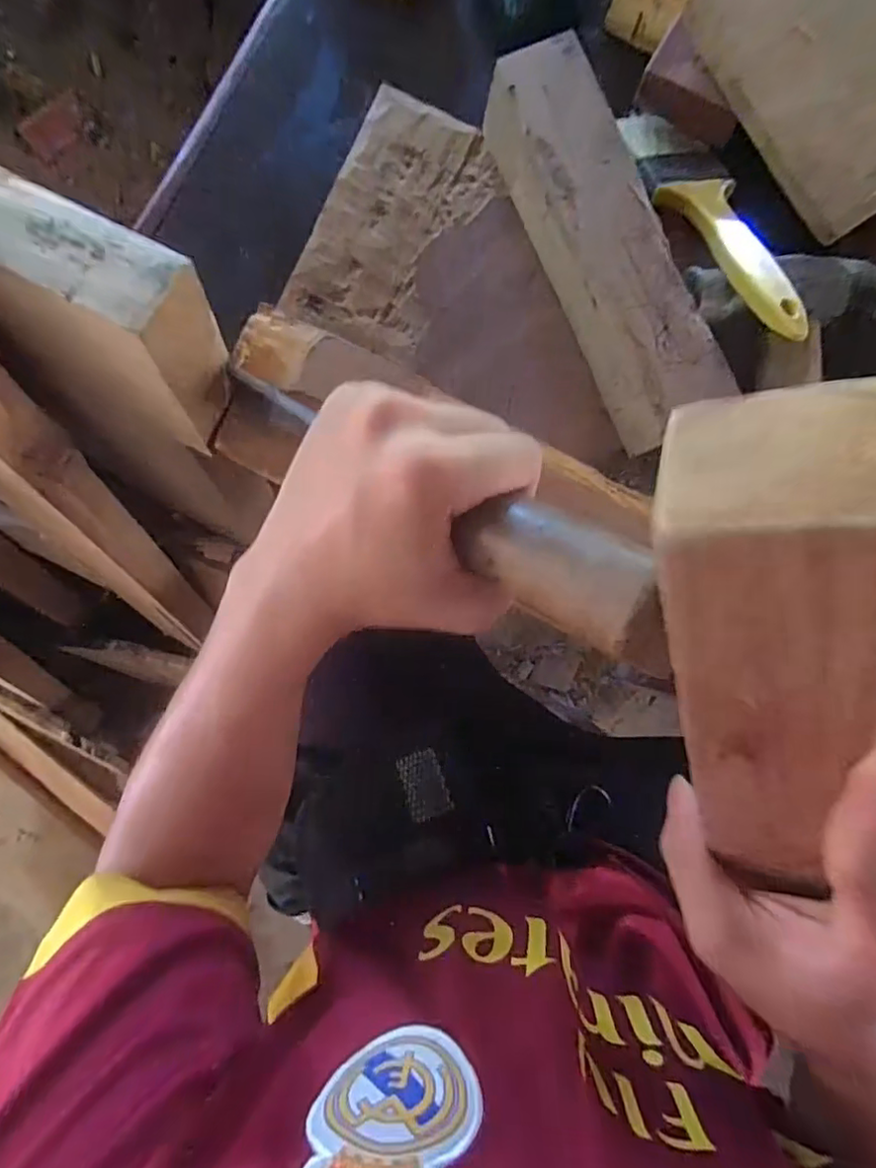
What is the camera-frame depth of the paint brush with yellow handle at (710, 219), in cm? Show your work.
Opposite edges: (618, 119), (808, 331)
Real span parallel to the image plane ≈ 14.4 cm
Apparent span = √((808 − 618)² + (331 − 119)²) = 285 px
Focal length ≈ 580 px
Distance from the camera = focal length × real span ÷ apparent span = 580 × 14.4 ÷ 285 = 29.3 cm
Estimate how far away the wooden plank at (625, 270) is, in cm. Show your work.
Opposite edges: (514, 52), (676, 408)
Real span parallel to the image plane ≈ 19.1 cm
Apparent span = √((676 − 514)² + (408 − 52)²) = 391 px
Distance from the camera = focal length × real span ÷ apparent span = 580 × 19.1 ÷ 391 = 28.3 cm
